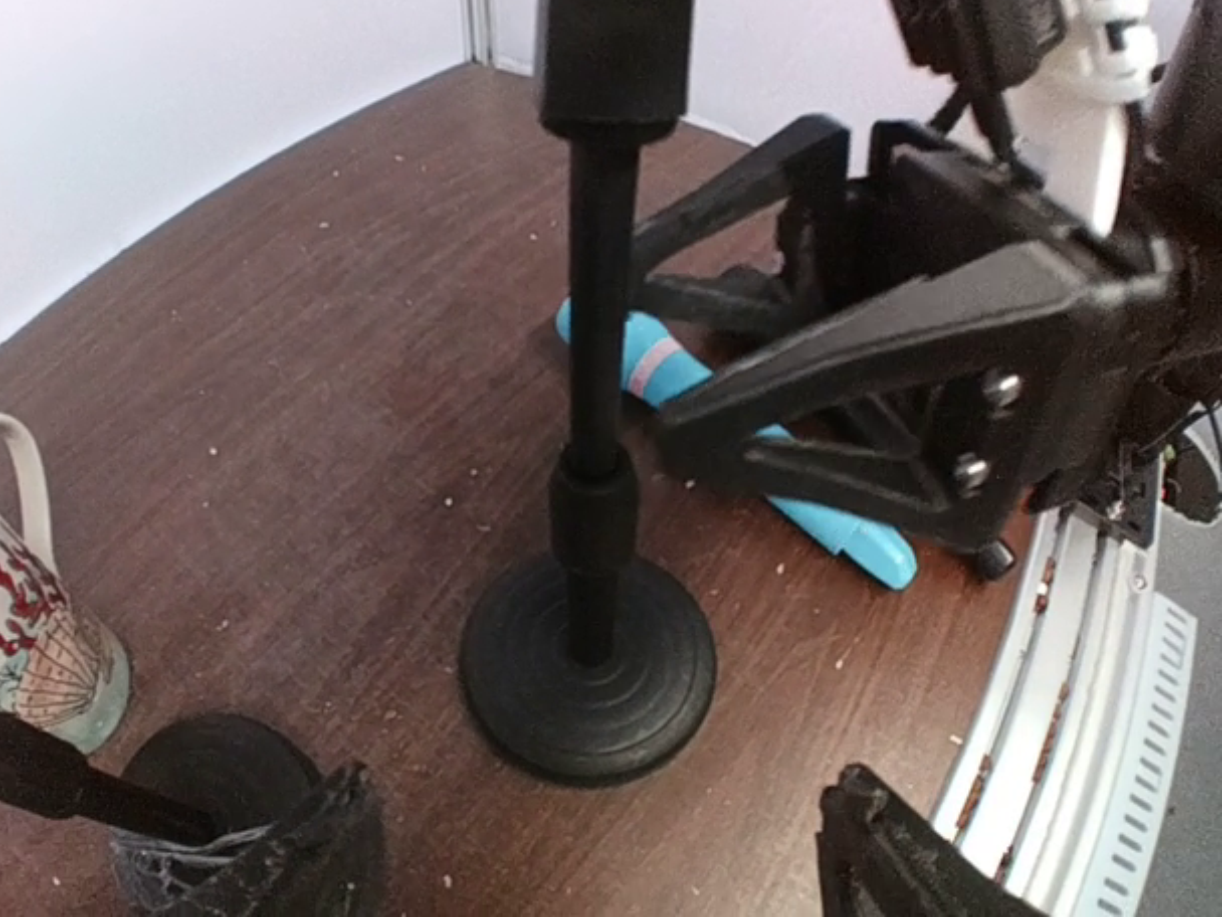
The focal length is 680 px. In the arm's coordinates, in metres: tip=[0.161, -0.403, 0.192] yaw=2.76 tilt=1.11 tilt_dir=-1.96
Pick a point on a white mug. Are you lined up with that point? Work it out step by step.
White mug: pixel (19, 650)
Where the gripper would land, going straight down: (594, 878)
Error right in the image ≈ -0.219 m
Error up in the image ≈ 0.039 m
Image right, in the arm's axes = (cos(yaw), sin(yaw)) = (cos(2.76), sin(2.76)) = (-0.928, 0.372)
Image up, in the arm's axes = (-sin(yaw), cos(yaw)) = (-0.372, -0.928)
Move = error right × image right + error up × image up = -0.219 × (-0.928, 0.372) + 0.039 × (-0.372, -0.928) = (0.189, -0.118) m
Goal = tip + move = (0.161, -0.403) + (0.189, -0.118) = (0.350, -0.521) m
Length of the move = √(0.189² + (-0.118)²) = 0.223 m
Lined up (within 0.02 m)? 0.223 ≥ 0.02, so no
